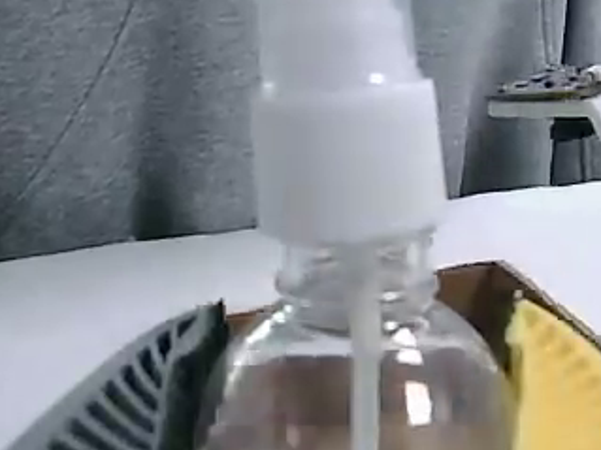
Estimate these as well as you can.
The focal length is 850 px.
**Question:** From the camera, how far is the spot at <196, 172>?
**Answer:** ~47.6cm

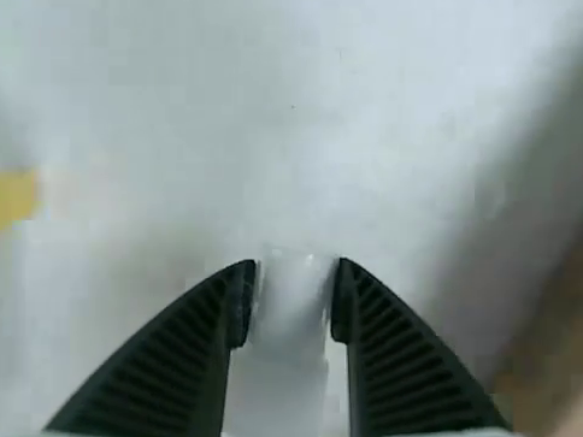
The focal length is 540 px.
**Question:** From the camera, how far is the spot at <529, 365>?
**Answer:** ~16.0cm

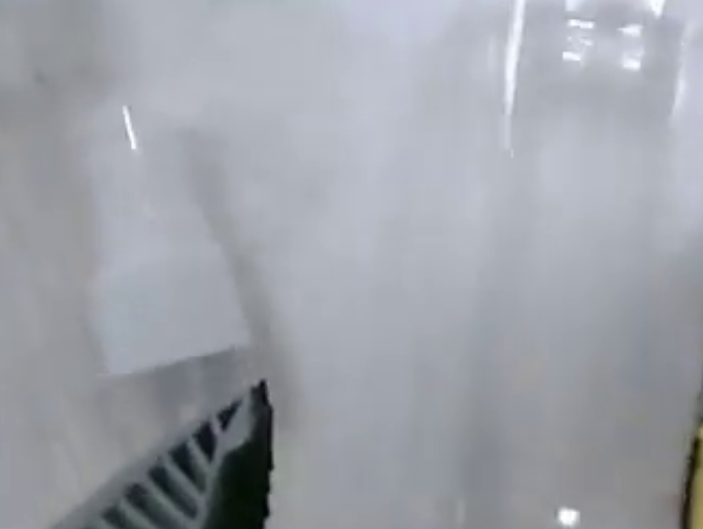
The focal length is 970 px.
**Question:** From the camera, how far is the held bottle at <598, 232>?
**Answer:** ~17.3cm

